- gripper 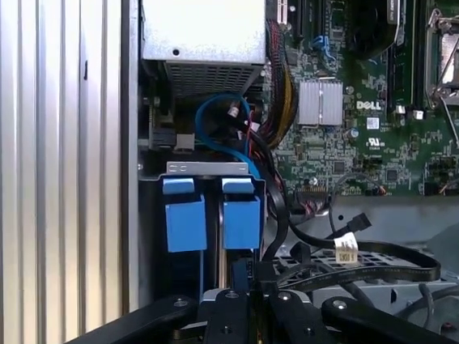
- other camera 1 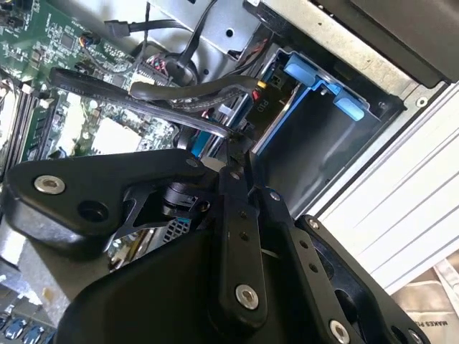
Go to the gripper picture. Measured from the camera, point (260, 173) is twenty-two centimetres away.
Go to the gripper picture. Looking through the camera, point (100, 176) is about thirty-one centimetres away.
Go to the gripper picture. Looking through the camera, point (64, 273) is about thirty-one centimetres away.
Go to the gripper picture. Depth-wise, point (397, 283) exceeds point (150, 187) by eight centimetres.
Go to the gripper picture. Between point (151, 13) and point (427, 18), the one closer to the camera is point (151, 13).
